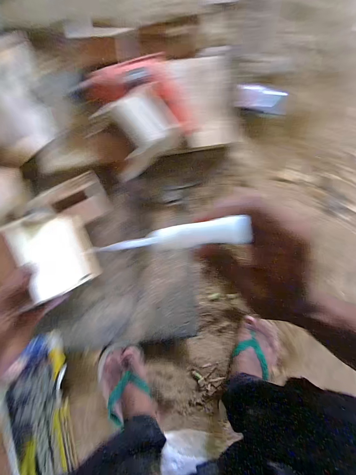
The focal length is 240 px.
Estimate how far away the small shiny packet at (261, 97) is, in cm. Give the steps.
Opposite edges: (236, 93), (285, 105)
Real size ≈ 12.1 cm
Apparent size = sqrt((285 - 236)^2 + (105 - 93)^2) = 50 px
Depth = focal length * real size / apparent size = 240 * 12.1 / 50 = 58.1 cm
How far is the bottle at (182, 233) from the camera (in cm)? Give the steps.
Opposite edges: (94, 248), (252, 236)
Real size ≈ 11.6 cm
Apparent size = sqrt((252 - 94)^2 + (248 - 236)^2) = 158 px
Depth = focal length * real size / apparent size = 240 * 11.6 / 158 = 17.6 cm
